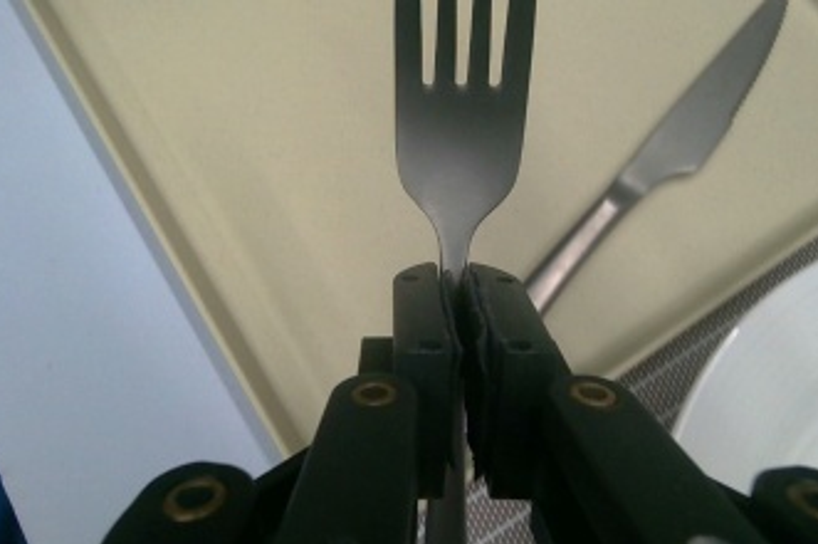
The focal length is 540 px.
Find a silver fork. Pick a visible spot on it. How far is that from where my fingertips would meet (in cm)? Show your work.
Where the fingertips would meet: pixel (451, 327), depth ≈ 11.2 cm
Silver fork: pixel (458, 119), depth ≈ 9.8 cm
Ahead = object depth − fingertip depth = 9.8 − 11.2 = -1.4 cm
Right of the fingertips ≈ 0.0 cm
Down from the fingertips ≈ -3.9 cm
Total distance = √(ahead² + right² + down²) = √((-1.4)² + 0.0² + (-3.9)²) = 4.1 cm
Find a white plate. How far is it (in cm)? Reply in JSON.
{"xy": [811, 396], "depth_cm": 15.3}
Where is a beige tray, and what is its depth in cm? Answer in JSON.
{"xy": [233, 92], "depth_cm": 20.1}
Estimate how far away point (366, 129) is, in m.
0.199
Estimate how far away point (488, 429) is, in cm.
7.8
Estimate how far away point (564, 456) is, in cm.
6.3
